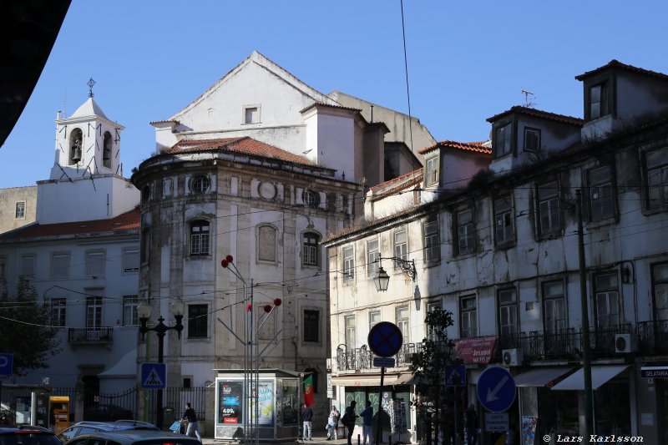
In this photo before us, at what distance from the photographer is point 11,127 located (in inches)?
207

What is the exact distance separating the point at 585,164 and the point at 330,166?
79.8ft

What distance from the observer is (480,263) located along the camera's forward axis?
29.2 metres

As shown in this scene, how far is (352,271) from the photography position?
36656 millimetres

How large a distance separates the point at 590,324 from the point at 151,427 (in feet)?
39.8

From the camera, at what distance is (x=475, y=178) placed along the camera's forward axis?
29578 millimetres

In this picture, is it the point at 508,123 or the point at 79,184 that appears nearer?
the point at 508,123

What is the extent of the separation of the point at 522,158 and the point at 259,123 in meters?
24.5

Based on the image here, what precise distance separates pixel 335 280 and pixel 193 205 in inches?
382

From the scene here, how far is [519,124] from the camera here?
28828 millimetres

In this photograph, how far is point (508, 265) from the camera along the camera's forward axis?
2792 cm

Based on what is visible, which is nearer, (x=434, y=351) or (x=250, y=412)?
(x=434, y=351)

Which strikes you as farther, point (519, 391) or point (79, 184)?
point (79, 184)

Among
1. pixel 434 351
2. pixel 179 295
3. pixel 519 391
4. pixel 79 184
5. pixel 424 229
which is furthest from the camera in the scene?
pixel 79 184

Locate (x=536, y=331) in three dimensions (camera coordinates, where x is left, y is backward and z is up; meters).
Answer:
(-5.83, -26.44, -3.12)

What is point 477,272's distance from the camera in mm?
29297

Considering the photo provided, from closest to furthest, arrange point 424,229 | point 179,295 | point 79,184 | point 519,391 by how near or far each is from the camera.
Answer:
point 519,391 → point 424,229 → point 179,295 → point 79,184

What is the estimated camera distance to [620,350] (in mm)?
22859

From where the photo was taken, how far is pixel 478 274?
2922cm

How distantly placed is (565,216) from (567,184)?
3.04 ft

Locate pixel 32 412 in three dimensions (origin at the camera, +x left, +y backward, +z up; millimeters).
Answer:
(10502, -31969, -6623)

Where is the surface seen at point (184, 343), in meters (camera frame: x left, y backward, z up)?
(7.00, -43.12, -5.68)

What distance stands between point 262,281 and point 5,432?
1182 inches
